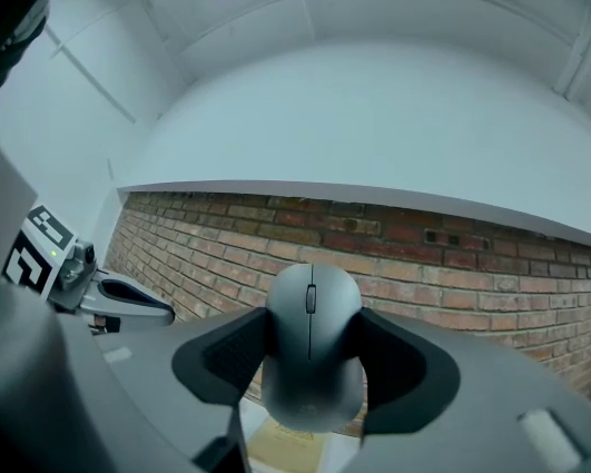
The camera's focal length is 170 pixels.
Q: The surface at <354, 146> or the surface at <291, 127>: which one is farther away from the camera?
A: the surface at <291, 127>
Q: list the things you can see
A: computer mouse, gripper fingers, brick wall, white wall and ceiling, black and white markers
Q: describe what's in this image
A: A gripper holds a grey computer mouse between its two dark fingers, with a brick wall, a white wall section above it, and part of another device with black and white markers on the left.
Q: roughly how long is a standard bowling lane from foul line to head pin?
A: about 18 m (60 ft)
